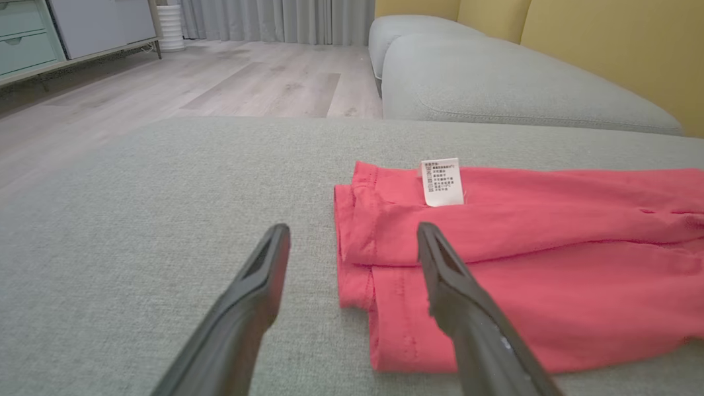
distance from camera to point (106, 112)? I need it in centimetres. 151.2
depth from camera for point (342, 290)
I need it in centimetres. 17.1
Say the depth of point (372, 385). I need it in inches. 5.7
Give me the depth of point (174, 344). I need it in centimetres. 15.8
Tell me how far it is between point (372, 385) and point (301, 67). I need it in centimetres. 256.3
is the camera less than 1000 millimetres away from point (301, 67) No
